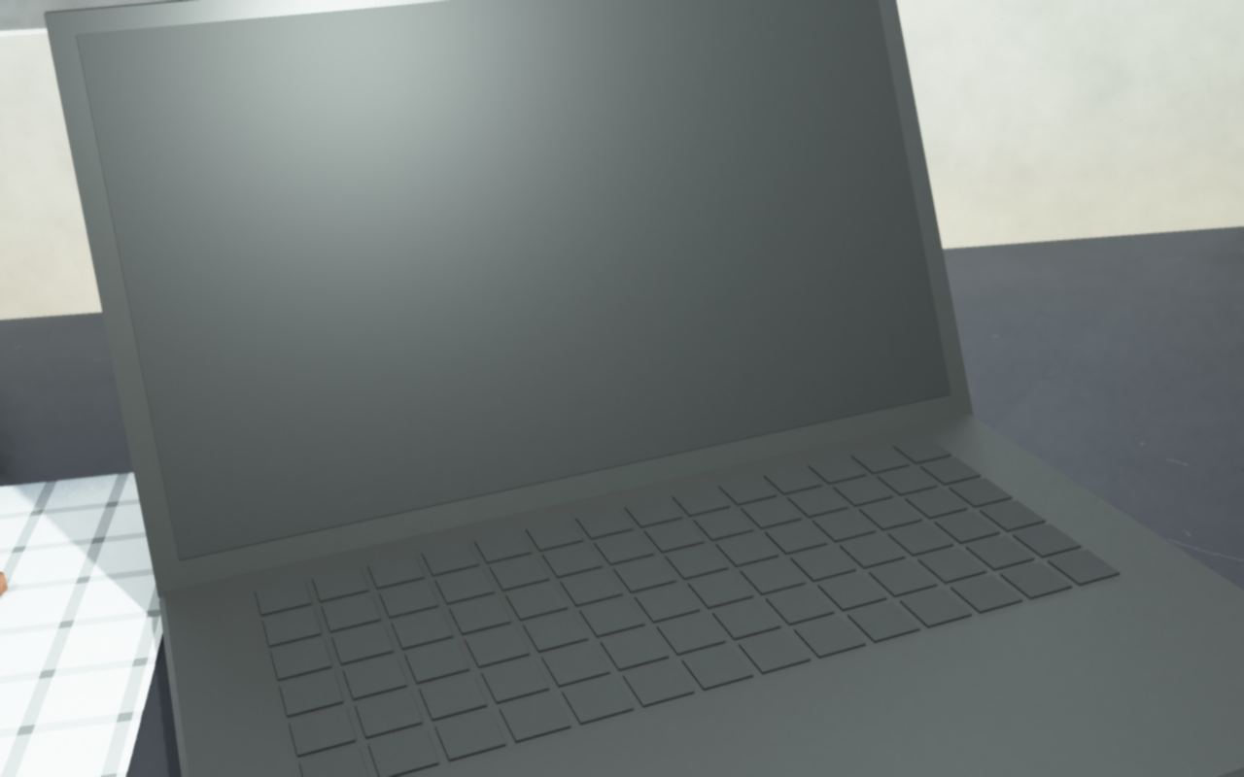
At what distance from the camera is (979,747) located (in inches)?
14.09

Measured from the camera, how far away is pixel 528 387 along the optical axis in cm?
49.0

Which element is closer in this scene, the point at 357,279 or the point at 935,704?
the point at 935,704

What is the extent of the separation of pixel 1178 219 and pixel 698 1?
527mm

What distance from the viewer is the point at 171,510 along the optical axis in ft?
1.47

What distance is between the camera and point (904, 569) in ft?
1.44

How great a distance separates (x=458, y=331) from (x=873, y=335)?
170 mm

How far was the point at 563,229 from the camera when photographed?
0.50 m

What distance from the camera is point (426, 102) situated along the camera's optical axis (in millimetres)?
482

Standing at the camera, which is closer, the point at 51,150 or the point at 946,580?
the point at 946,580

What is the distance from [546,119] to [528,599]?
0.595ft

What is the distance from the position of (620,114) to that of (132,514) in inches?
9.74

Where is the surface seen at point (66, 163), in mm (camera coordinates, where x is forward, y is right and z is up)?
(809, -339, 137)

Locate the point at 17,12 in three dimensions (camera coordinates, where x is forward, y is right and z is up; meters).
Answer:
(1.897, -0.864, 0.539)

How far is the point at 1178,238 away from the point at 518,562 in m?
0.52

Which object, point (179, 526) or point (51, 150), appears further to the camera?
point (51, 150)

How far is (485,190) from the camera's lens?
1.600 feet

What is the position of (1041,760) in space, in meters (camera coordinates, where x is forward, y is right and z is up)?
(0.352, 0.111, -0.099)

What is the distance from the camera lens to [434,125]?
0.48 meters

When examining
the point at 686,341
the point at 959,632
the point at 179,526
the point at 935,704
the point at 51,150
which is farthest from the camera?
the point at 51,150

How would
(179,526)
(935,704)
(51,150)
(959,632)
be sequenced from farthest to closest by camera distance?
(51,150), (179,526), (959,632), (935,704)

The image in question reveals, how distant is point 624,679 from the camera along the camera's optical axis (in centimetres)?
39.2
